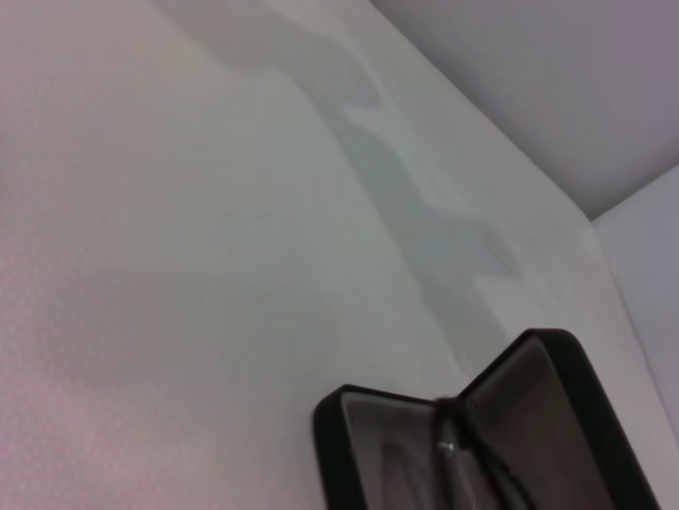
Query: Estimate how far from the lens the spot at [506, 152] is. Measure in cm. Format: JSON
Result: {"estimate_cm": 58.9}
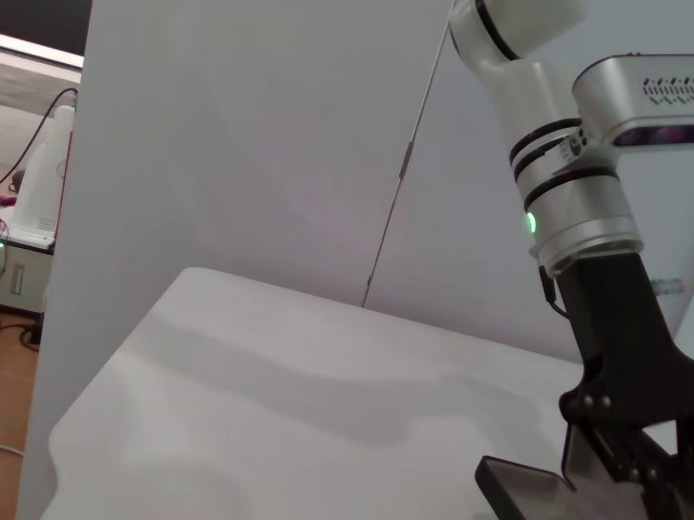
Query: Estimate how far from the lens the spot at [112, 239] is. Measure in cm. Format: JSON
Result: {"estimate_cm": 75.8}
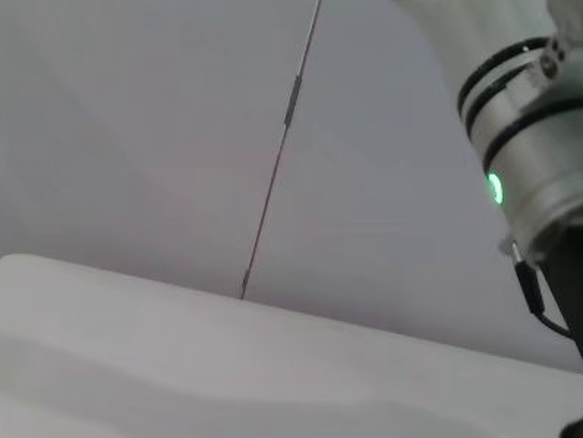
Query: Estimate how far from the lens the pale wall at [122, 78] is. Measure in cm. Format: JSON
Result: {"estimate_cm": 72.5}
